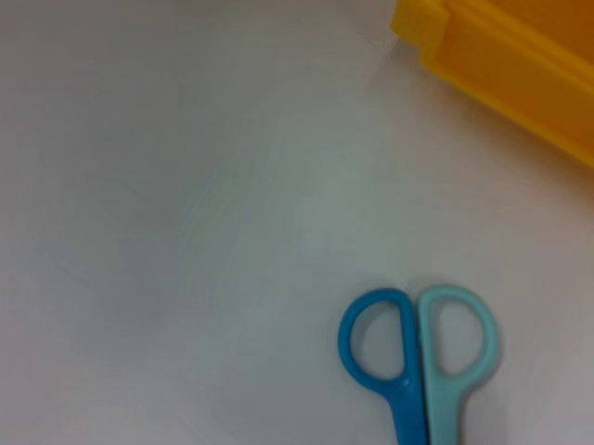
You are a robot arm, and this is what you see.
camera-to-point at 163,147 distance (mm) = 201
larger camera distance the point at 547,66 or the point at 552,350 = point at 552,350
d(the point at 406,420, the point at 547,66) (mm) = 116
